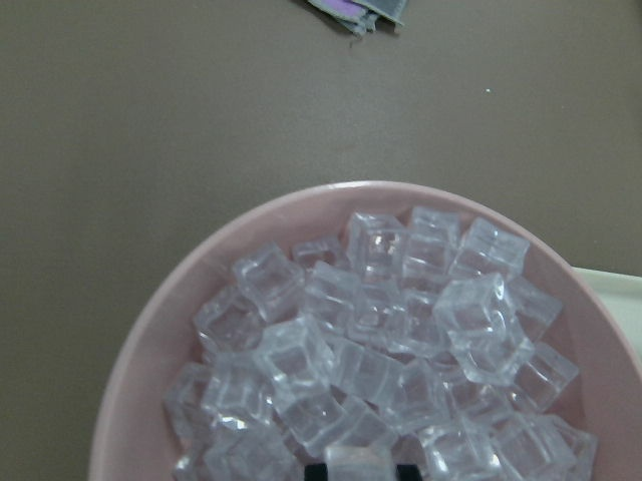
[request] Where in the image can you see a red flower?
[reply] I can't see the red flower here.
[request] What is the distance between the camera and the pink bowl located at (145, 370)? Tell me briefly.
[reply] Estimated at 16.6 centimetres.
